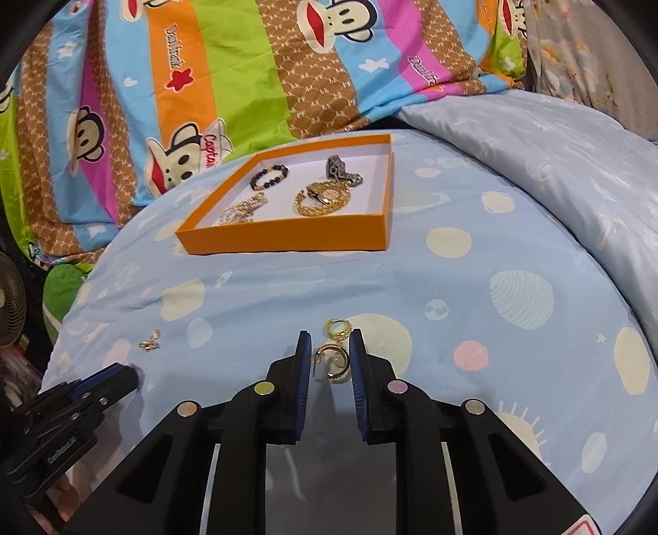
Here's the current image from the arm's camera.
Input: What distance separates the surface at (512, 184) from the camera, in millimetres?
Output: About 215 mm.
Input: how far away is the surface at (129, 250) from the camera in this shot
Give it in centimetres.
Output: 30.8 cm or so.
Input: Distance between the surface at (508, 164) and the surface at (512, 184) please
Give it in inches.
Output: Just about 0.9 in.
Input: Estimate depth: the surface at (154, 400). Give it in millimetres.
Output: I'd say 134 mm.
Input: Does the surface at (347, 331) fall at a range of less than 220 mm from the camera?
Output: yep
